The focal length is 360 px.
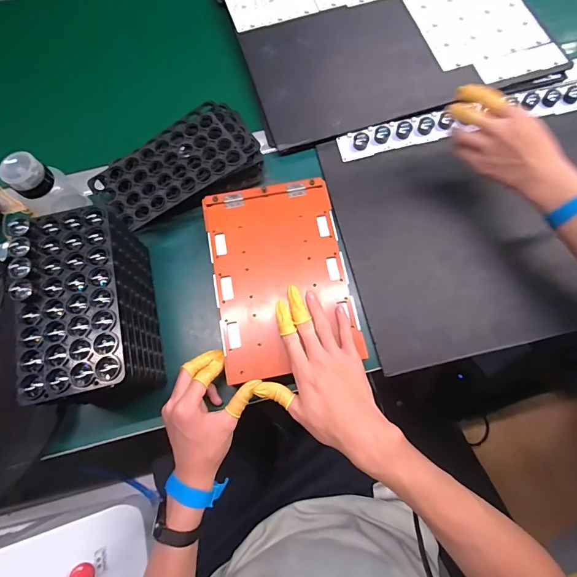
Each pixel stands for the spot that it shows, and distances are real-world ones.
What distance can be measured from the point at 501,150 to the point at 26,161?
55.2 cm

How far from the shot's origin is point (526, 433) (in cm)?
94.1

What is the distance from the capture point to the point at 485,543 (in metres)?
0.347

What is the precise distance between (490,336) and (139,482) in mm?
607

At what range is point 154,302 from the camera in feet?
1.589

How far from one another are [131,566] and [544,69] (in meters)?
0.949

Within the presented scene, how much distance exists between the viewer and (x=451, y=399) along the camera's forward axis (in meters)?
0.961

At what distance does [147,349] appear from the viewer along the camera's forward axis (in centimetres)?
42.0

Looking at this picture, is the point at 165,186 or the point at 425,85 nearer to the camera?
the point at 165,186

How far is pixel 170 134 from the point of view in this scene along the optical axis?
1.633ft

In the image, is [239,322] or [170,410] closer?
[170,410]

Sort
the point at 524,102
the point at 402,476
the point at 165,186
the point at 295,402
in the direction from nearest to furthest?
the point at 402,476 → the point at 295,402 → the point at 165,186 → the point at 524,102

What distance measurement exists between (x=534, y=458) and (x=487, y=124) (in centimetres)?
91.7

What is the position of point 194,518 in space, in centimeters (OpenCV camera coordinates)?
(-10.4, 25.4, 39.7)

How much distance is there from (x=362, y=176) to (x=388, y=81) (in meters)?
0.170

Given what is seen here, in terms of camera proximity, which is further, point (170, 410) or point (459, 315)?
point (459, 315)

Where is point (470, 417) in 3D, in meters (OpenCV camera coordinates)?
(0.474, 0.337, 0.936)

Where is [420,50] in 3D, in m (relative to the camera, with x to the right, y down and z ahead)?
(0.210, -0.381, 0.574)

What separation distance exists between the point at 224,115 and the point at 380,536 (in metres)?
0.601

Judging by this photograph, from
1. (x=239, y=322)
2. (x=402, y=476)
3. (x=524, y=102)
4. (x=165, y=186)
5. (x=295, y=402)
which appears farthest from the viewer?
(x=524, y=102)

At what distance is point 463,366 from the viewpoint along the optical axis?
96.6cm

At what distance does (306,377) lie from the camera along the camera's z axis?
0.392 meters

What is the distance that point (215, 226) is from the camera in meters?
0.472
